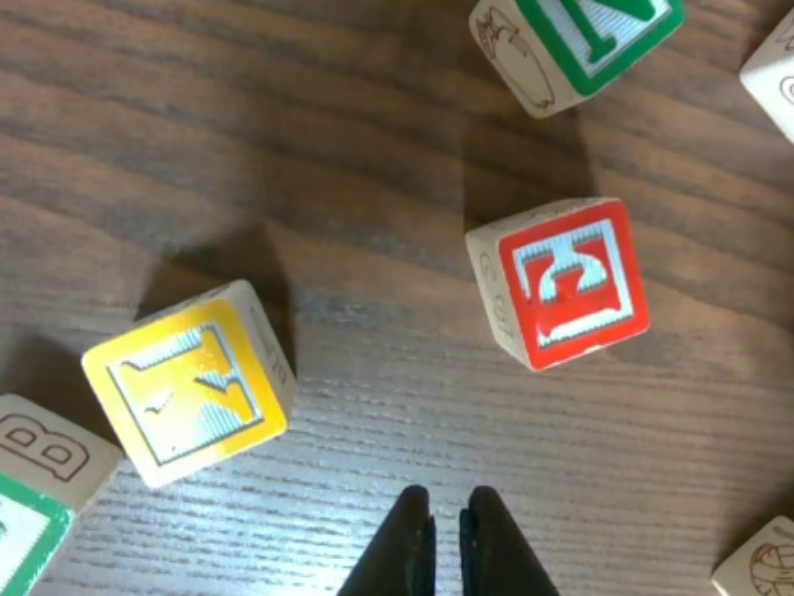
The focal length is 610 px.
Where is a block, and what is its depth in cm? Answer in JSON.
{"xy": [191, 378], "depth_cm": 11.7}
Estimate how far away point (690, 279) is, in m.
0.166
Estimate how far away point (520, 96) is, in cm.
14.7
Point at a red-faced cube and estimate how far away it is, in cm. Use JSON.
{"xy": [553, 256], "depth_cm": 12.6}
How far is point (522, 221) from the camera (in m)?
0.136
